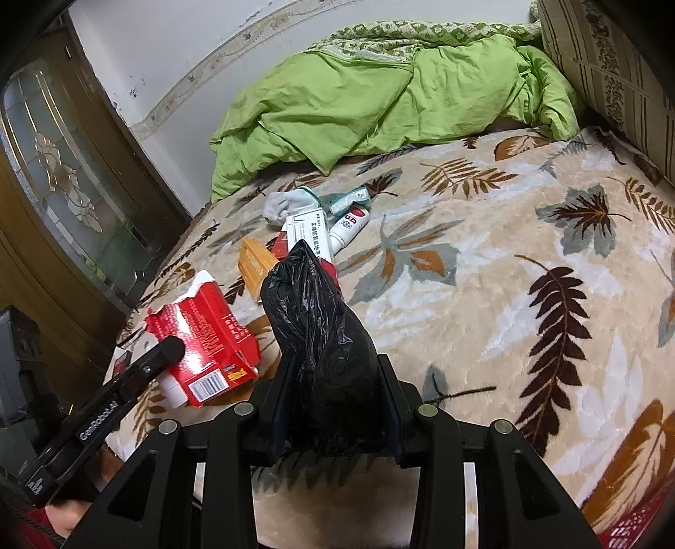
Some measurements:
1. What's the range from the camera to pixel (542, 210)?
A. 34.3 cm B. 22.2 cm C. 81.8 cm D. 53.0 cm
B. 22.2 cm
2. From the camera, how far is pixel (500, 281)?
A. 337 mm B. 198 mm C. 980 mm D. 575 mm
B. 198 mm
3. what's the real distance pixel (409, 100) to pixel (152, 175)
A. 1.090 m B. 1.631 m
A. 1.090 m
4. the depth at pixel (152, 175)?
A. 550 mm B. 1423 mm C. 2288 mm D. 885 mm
D. 885 mm
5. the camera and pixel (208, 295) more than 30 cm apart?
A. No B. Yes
A. No
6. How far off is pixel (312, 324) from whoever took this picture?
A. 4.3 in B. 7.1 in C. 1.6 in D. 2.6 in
A. 4.3 in
